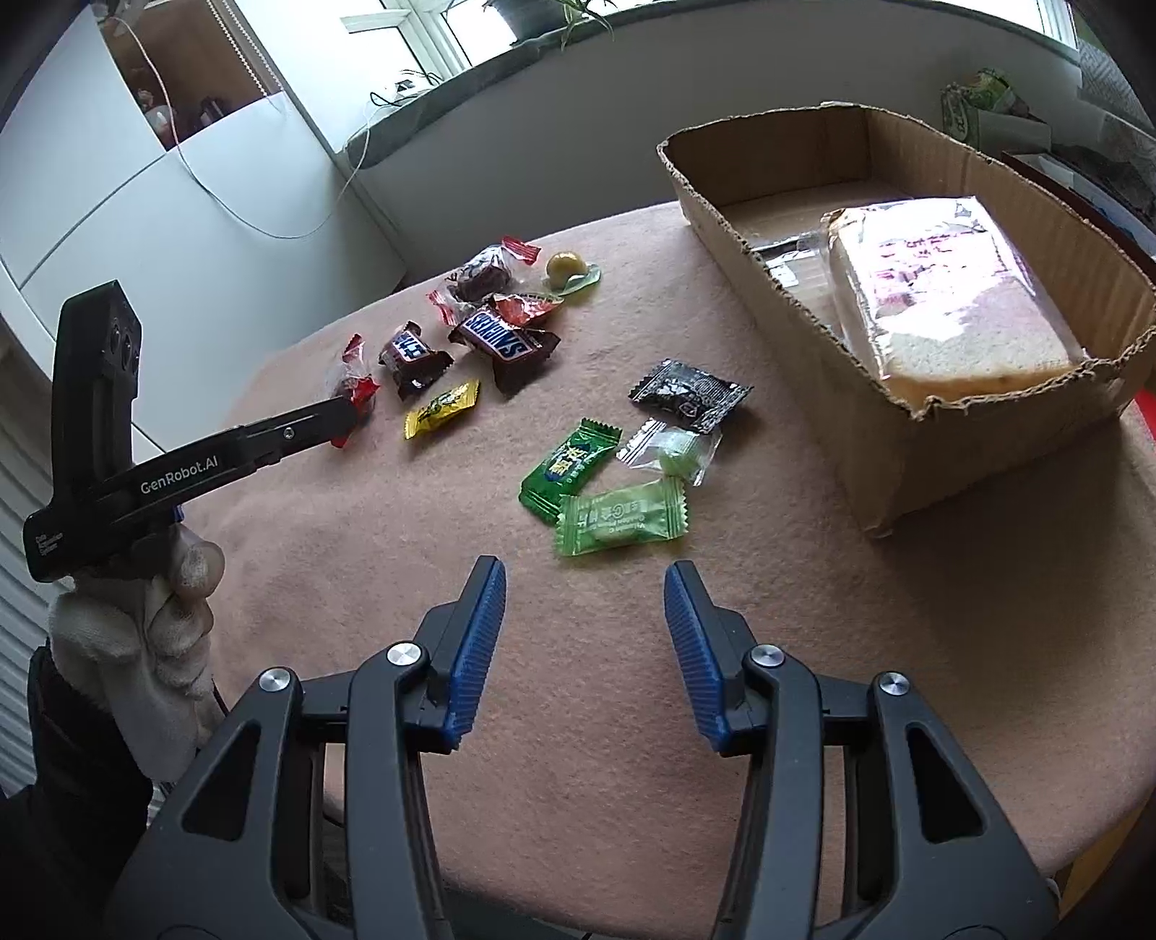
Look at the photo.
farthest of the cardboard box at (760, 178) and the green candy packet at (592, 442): The cardboard box.
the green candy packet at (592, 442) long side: 4.8cm.
